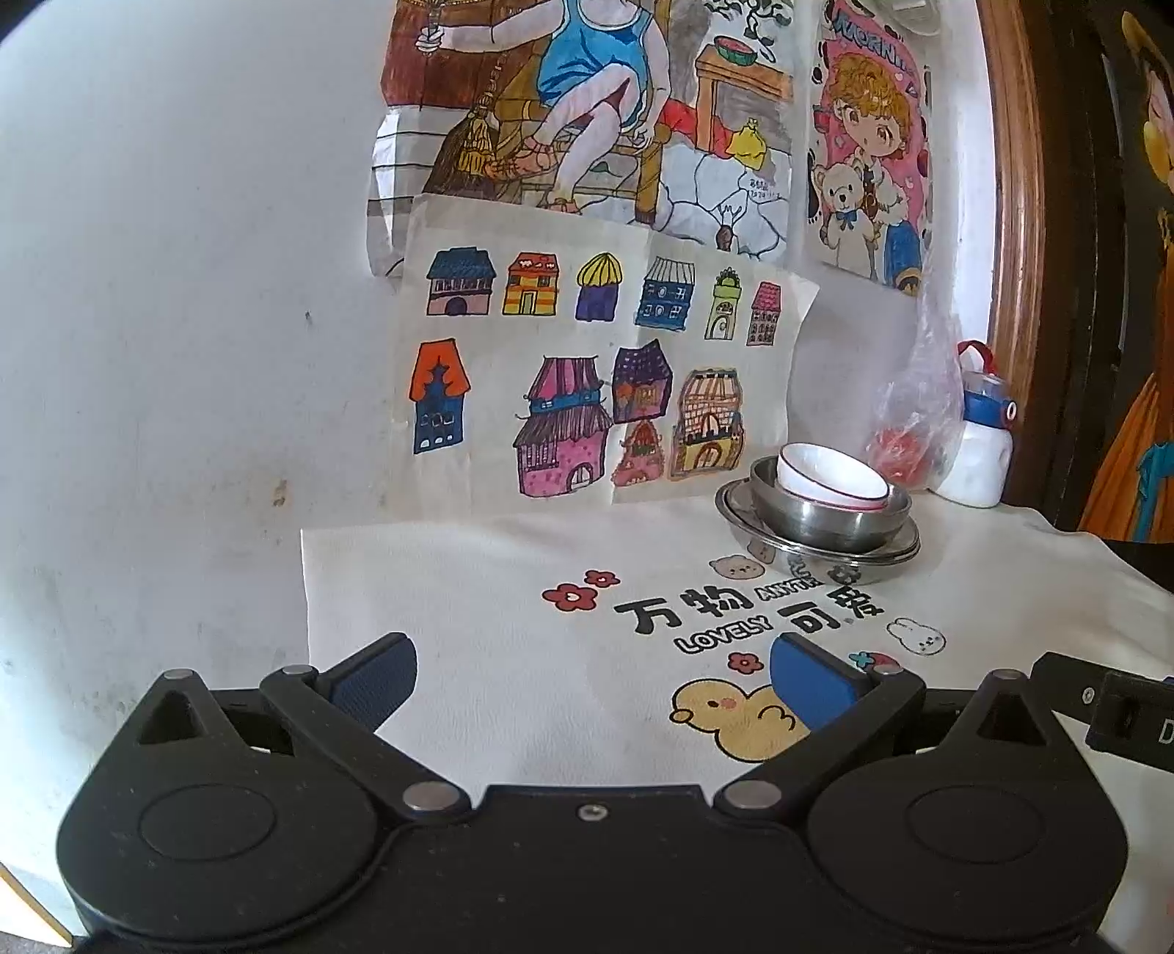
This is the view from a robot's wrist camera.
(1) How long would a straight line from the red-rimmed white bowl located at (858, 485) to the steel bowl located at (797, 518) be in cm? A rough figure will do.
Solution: 7 centimetres
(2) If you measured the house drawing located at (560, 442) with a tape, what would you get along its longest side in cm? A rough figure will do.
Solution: 11 centimetres
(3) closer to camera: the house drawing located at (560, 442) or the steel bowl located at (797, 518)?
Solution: the steel bowl
